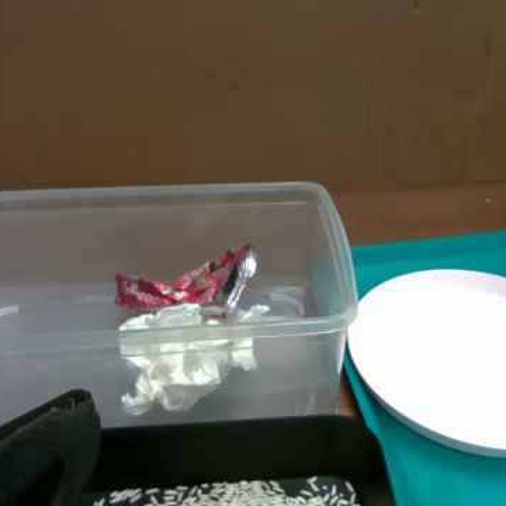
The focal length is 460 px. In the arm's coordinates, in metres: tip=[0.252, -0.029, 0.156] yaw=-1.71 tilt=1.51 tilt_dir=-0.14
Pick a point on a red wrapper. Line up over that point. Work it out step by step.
Red wrapper: at (200, 287)
Spot straight below the gripper: below the image
Error right in the image ~ -0.084 m
Error up in the image ~ 0.212 m
Image right, in the arm's axes = (cos(yaw), sin(yaw)) = (cos(-1.71), sin(-1.71)) = (-0.139, -0.990)
Image up, in the arm's axes = (-sin(yaw), cos(yaw)) = (0.990, -0.139)
Move = error right * image right + error up * image up = -0.084 * (-0.139, -0.990) + 0.212 * (0.990, -0.139) = (0.222, 0.054) m
Target = tip + move = (0.252, -0.029) + (0.222, 0.054) = (0.474, 0.025) m
Length of the move = sqrt(0.222**2 + 0.054**2) = 0.228 m
Lined up to begin with (within 0.02 m)? 0.228 >= 0.02, so no
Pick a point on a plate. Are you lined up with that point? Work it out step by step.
Plate: at (472, 346)
Spot straight below the gripper: below the image
Error right in the image ~ 0.120 m
Error up in the image ~ 0.200 m
Image right, in the arm's axes = (cos(yaw), sin(yaw)) = (cos(-1.71), sin(-1.71)) = (-0.139, -0.990)
Image up, in the arm's axes = (-sin(yaw), cos(yaw)) = (0.990, -0.139)
Move = error right * image right + error up * image up = 0.120 * (-0.139, -0.990) + 0.200 * (0.990, -0.139) = (0.181, -0.147) m
Target = tip + move = (0.252, -0.029) + (0.181, -0.147) = (0.433, -0.176) m
Length of the move = sqrt(0.181**2 + (-0.147)**2) = 0.233 m
Lined up (within 0.02 m)? 0.233 >= 0.02, so no
